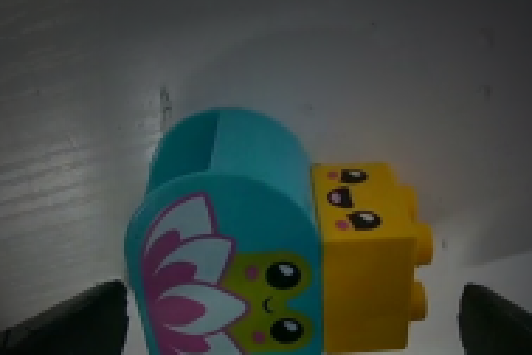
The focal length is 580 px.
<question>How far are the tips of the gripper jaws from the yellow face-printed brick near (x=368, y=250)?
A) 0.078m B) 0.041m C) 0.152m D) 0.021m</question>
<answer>B</answer>
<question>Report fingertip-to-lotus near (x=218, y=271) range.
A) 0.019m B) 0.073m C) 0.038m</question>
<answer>C</answer>
